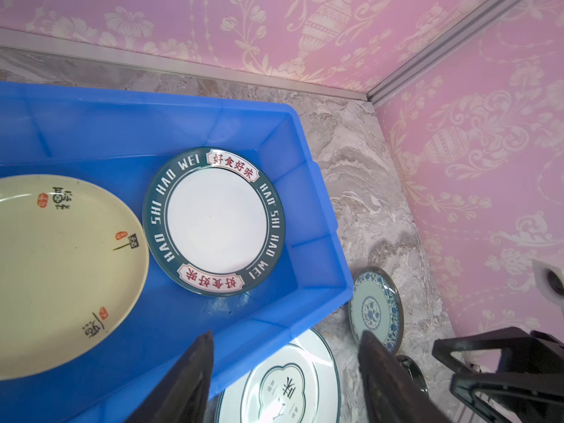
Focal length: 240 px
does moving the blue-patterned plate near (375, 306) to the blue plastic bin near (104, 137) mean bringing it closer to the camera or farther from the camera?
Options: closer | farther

closer

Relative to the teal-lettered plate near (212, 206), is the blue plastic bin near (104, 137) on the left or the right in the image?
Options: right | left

left

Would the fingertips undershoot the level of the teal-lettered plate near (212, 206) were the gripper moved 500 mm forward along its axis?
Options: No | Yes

No

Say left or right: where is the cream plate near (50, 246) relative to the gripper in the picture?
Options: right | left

left

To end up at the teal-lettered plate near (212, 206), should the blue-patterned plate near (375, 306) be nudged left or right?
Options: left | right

left

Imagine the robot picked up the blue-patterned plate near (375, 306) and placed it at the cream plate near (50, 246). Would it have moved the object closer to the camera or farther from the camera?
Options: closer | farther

closer

